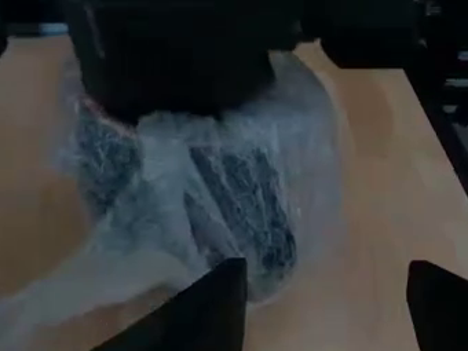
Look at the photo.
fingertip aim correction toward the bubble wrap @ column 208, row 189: left by 1.5 in and up by 0.1 in
